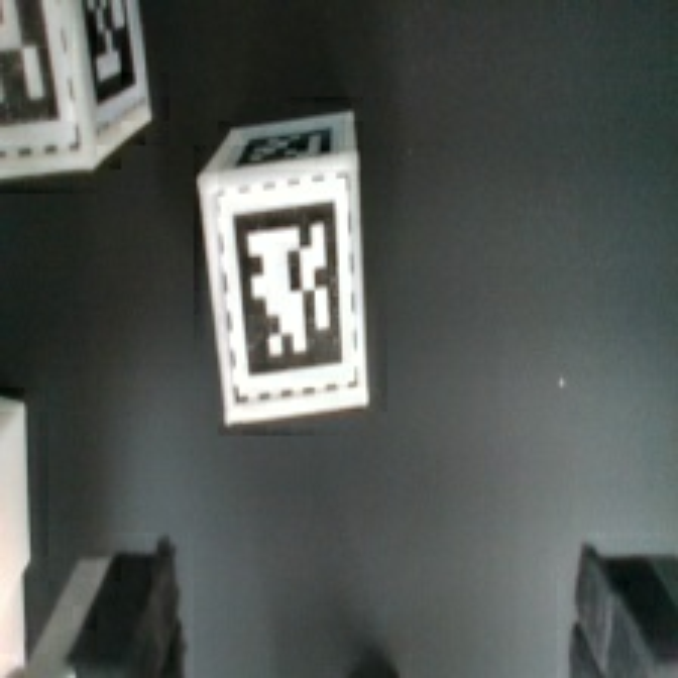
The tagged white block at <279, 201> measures 30 millimeters across.
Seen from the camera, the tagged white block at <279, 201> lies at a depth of 93 millimeters.
